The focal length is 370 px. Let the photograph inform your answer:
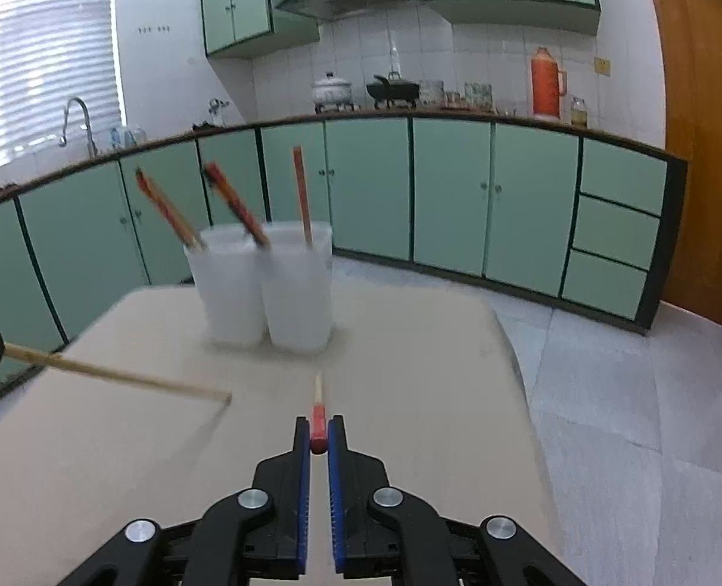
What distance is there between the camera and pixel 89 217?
1.174m

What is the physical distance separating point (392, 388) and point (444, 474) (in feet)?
0.340

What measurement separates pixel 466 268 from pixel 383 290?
121.3 centimetres

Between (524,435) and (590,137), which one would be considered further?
(590,137)

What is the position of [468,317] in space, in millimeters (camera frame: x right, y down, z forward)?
(132, 28, 436)

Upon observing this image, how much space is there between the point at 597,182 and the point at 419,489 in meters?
1.392

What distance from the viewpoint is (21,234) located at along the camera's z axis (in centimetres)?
93.3

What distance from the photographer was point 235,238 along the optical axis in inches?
15.26

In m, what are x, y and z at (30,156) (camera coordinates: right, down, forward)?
(-1.631, -0.775, 1.190)

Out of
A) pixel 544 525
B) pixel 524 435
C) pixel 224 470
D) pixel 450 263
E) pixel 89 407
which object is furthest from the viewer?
pixel 450 263

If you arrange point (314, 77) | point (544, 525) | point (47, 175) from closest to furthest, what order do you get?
point (544, 525) → point (47, 175) → point (314, 77)

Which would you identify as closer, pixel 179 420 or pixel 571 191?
pixel 179 420

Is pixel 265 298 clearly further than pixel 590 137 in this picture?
No

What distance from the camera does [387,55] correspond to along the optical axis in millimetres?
1851

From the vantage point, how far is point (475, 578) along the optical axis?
0.058 meters

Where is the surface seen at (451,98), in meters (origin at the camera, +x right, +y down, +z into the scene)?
(0.437, -0.902, 1.487)

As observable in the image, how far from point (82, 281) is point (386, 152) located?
1.447 m

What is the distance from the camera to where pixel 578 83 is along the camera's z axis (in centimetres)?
138.9

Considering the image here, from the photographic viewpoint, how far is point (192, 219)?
1655 mm

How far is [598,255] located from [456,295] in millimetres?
1150

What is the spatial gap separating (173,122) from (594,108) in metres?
2.391

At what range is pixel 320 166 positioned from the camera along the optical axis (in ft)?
5.923

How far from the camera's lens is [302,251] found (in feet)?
1.063
